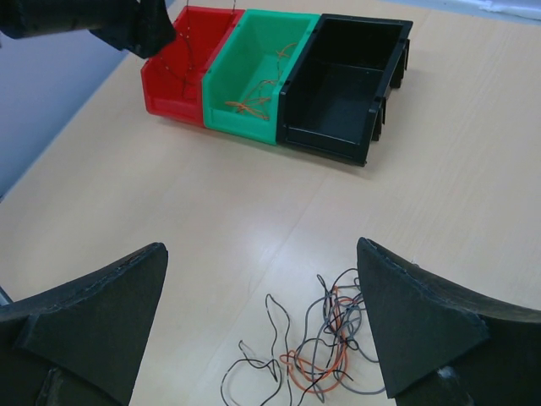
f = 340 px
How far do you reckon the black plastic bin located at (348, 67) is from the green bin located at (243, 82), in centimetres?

16.1 centimetres

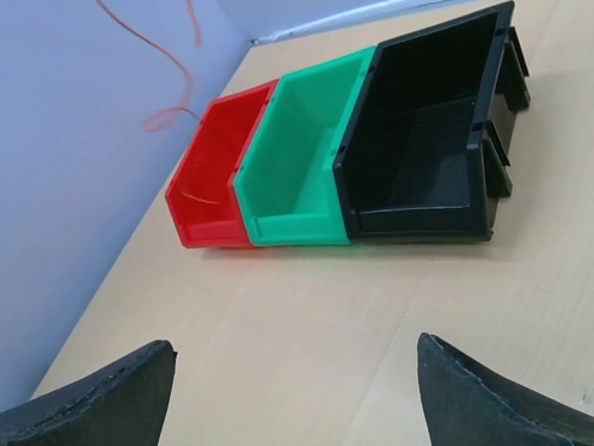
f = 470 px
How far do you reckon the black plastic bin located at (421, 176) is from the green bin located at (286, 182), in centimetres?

14.5 centimetres

